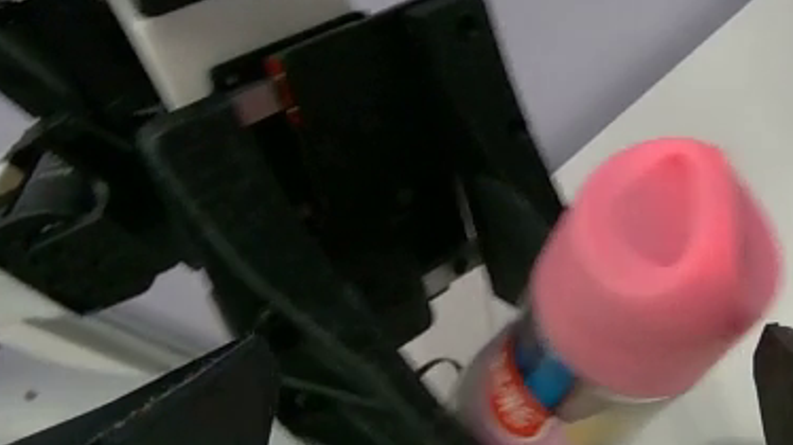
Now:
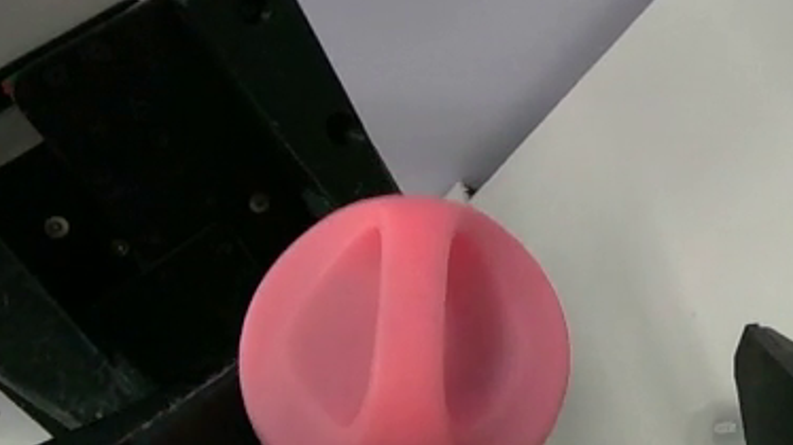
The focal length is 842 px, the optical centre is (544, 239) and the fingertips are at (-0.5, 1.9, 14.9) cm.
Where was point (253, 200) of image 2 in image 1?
[400, 193]
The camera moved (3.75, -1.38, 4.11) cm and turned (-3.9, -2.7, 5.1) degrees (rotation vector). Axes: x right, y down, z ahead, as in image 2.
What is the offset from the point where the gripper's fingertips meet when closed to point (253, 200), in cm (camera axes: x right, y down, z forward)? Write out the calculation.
Same point in image 1: (400, 193)
Lens distortion: small
Corrected for the turn = (400, 193) rotated by (3.9, 2.7, -5.1) degrees = (434, 147)
Shift in x = 434 - 253 = 181 px
Pixels from centre = 434 - 544 = -110 px
Depth = (focal length · move right - pixels from centre · move ahead) / shift = (842 · 3.75 - (-110) · 4.11) / 181 = (3157.5 - (-452.1)) / 181 = 3609.6 / 181 = 19.9 cm
Right of the camera = (x - centre x) · depth / focal length = (253 - 544) · 19.9 / 842 = -6.9 cm
Down from the camera = (y - centre y) · depth / focal length = (200 - 239) · 19.9 / 842 = -0.9 cm
From the fingertips = (right, down, depth) - fingertips = (-6.9, -0.9, 19.9) - (-0.5, 1.9, 14.9) = (-6.4, -2.8, 5.0) cm
Between the fingers? no
